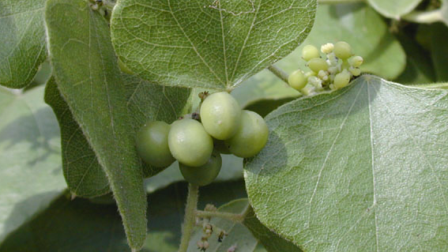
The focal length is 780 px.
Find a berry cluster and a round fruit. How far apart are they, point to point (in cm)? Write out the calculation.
Berry cluster: at (204, 139), depth ≈ 11.7 cm
Round fruit: at (190, 142), depth ≈ 11.6 cm
Gap in the image plane ≈ 0.2 cm
Depth gap = 11.7 - 11.6 = 0.1 cm
Straight-line distance = √(gap in the image plane² + depth gap²) = √(0.2² + 0.1²) = 0.2 cm
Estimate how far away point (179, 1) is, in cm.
11.8
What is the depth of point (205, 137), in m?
0.12
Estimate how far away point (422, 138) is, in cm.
12.6
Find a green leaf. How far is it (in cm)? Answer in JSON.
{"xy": [98, 101], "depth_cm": 11.3}
